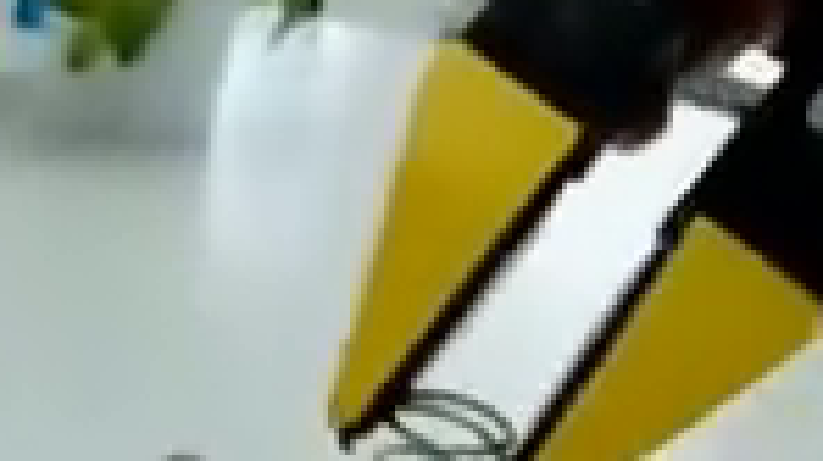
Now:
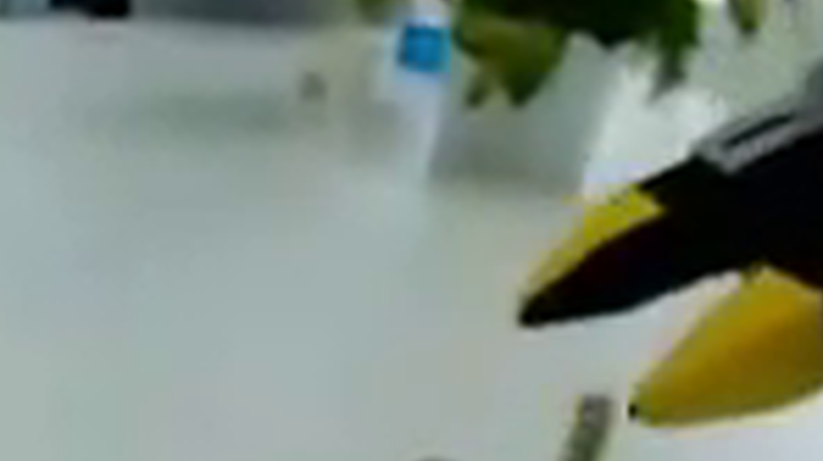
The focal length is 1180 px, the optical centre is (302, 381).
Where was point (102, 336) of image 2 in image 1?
out of view
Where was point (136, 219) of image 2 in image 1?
out of view
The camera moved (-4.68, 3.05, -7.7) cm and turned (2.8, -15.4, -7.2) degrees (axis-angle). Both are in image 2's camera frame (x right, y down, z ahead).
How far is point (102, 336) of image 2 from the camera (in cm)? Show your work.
In image 1: out of view, so can't triangulate
Depth by eye ≈ 48.8 cm
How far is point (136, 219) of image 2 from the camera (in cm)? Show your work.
In image 1: out of view, so can't triangulate
Depth by eye ≈ 64.7 cm
